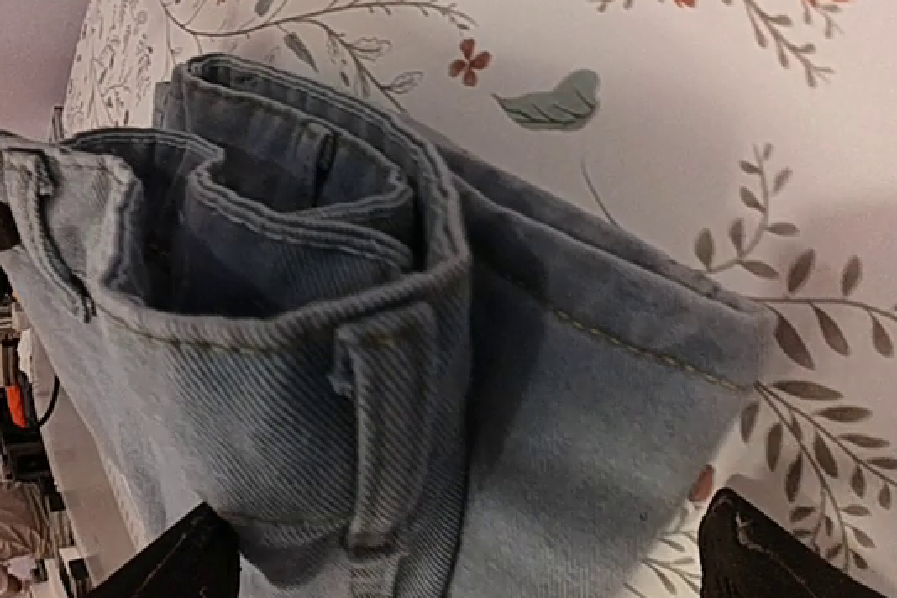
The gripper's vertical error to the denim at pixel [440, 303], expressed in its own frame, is 4 cm up.
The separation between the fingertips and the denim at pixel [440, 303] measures 4 cm.
